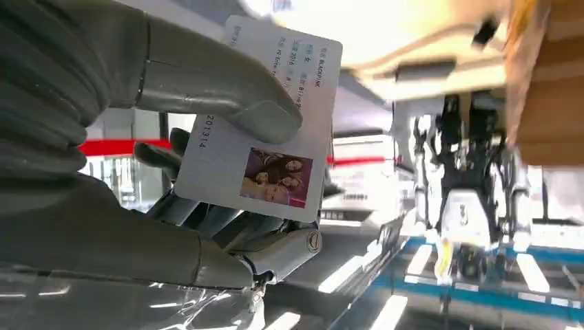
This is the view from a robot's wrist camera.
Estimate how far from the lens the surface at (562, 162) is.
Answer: around 0.262 m
